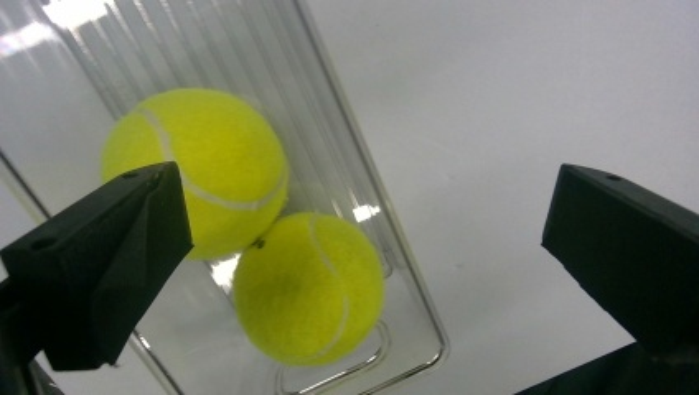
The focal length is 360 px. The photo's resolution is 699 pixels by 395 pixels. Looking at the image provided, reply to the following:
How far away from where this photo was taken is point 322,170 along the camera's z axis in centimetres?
18.6

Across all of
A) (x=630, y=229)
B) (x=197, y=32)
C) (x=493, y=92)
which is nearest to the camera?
(x=630, y=229)

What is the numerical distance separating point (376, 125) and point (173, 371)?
0.593ft

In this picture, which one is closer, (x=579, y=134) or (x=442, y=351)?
(x=579, y=134)

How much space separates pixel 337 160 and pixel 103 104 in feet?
0.369

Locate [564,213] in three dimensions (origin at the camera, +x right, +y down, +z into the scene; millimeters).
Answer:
(51, 4, 85)

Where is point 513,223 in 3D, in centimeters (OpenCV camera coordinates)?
(9.6, 1.5, 21.0)

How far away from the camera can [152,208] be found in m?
0.072

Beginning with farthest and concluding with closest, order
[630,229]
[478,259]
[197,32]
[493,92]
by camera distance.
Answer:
[478,259]
[493,92]
[197,32]
[630,229]

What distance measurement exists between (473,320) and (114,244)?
21.3 cm

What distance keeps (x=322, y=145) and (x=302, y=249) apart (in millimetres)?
63

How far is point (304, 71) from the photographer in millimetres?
172

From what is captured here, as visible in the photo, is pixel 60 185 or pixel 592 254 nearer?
pixel 592 254

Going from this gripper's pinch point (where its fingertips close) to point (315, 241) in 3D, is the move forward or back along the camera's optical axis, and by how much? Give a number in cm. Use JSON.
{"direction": "forward", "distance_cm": 3.5}

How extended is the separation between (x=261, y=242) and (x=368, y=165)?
71mm

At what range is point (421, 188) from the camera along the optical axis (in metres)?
0.196

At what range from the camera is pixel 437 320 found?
22.1 cm

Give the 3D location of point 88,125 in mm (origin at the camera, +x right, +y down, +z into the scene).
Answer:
(-122, -34, 166)

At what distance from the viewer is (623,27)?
18.7 centimetres

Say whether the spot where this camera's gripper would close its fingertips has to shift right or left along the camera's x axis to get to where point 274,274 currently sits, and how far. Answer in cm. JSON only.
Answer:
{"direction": "left", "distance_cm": 3.4}

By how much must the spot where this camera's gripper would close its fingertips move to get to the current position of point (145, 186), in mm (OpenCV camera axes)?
(-46, 2, -36)

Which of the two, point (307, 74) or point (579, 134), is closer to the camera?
point (307, 74)

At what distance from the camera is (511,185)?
203 millimetres

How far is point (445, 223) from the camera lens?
8.02 inches

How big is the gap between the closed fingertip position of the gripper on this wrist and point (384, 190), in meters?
0.087

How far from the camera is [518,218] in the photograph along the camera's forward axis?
0.209 metres

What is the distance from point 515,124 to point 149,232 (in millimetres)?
184
